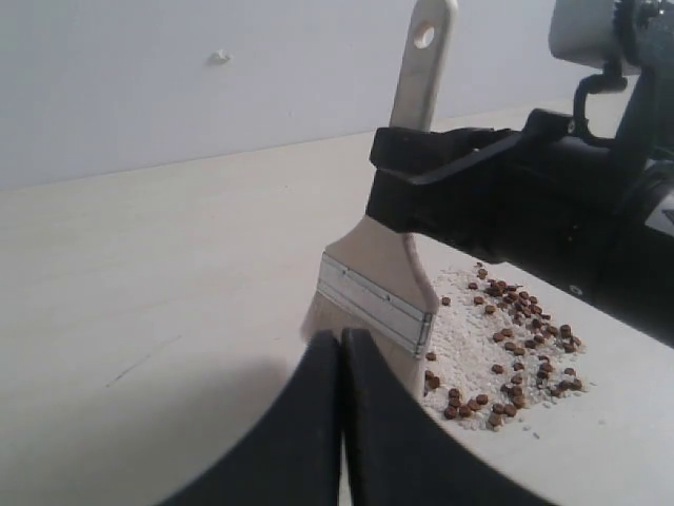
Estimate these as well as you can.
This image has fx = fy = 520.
**Question:** how far apart point <403, 161> and the paint brush at <381, 283>
(Unit: mm) Use a full sentence.
**Answer:** The real-world distance between point <403, 161> and the paint brush at <381, 283> is approximately 64 millimetres.

**Question:** what depth is point <118, 229> at
(Unit: mm) Use a full sentence.
**Answer:** The depth of point <118, 229> is 549 millimetres.

**Question:** Pick the nearer of point <403, 161> and point <78, 331>. Use a full sentence.
**Answer:** Of point <78, 331> and point <403, 161>, the one nearer the lens is point <403, 161>.

**Question:** Next: the beans at <506, 332> or the paint brush at <381, 283>, which is closer to the camera? Use a full sentence.
**Answer:** Measured from the camera, the closer of the beans at <506, 332> and the paint brush at <381, 283> is the paint brush.

**Question:** Distance from camera to point <59, 343>: does it exceed 530 millimetres? Return a boolean.
**Answer:** False

**Question:** Quick one: depth of point <235, 166> (mm)? Use a full sentence.
**Answer:** The depth of point <235, 166> is 687 millimetres.

